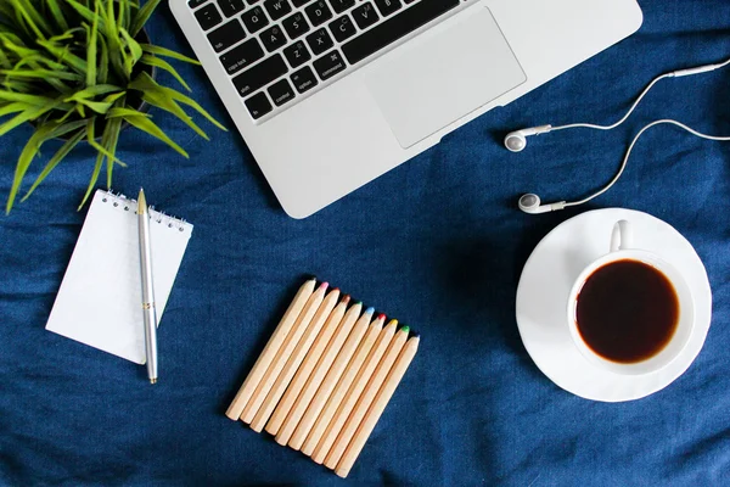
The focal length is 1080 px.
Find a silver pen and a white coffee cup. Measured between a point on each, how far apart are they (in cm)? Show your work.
Silver pen: pixel (147, 287), depth: about 79.0 cm
White coffee cup: pixel (670, 275), depth: about 73.4 cm
Difference in the image plane: about 36.6 cm
Depth difference = 79.0 - 73.4 = 5.6 cm
Distance = sqrt(difference in the image plane^2 + depth difference^2) = sqrt(36.6^2 + 5.6^2) = 37.0 cm
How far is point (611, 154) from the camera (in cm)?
80.2
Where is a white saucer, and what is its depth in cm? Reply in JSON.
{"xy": [556, 289], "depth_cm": 77.7}
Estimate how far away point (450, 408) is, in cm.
80.5
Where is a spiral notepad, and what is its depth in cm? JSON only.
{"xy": [116, 276], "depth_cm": 80.1}
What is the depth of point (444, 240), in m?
0.804
